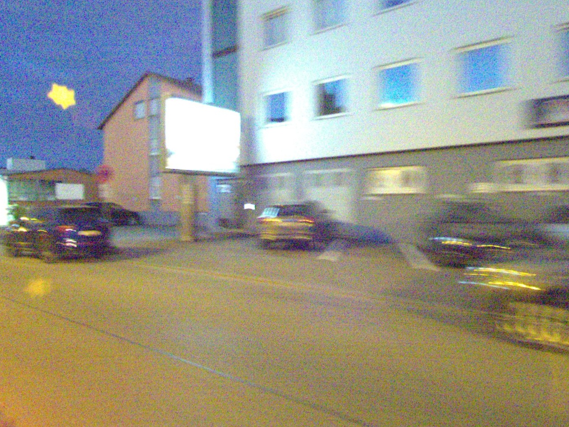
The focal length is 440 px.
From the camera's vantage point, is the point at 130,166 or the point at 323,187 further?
the point at 130,166

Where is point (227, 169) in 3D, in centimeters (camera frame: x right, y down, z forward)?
(-241, -178, 1823)

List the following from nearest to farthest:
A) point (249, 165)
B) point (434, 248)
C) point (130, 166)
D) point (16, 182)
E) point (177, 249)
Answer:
point (434, 248)
point (177, 249)
point (249, 165)
point (130, 166)
point (16, 182)

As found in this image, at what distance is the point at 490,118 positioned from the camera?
13.3 metres

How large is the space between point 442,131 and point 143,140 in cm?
2326

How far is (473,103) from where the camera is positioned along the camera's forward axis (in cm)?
1362

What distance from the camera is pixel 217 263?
11.3 metres

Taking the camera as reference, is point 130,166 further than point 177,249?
Yes

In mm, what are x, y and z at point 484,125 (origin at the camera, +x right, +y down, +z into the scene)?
(5995, -2572, 13470)

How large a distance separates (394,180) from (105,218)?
9.70 metres

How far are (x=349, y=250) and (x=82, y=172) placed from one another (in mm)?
37900

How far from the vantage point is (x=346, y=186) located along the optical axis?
16.7m

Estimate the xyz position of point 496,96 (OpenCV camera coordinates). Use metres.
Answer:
(6.28, -3.37, 13.23)

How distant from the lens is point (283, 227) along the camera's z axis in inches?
512

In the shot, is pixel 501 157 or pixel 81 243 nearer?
pixel 81 243

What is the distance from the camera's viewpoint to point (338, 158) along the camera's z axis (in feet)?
55.4

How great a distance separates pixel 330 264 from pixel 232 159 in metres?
9.06

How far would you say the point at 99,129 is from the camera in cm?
3525

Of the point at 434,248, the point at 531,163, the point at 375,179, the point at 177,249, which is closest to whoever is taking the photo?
the point at 434,248

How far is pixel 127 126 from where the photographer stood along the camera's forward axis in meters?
32.7

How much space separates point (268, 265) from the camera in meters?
10.7

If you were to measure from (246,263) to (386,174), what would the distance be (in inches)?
277

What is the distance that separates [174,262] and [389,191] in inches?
314
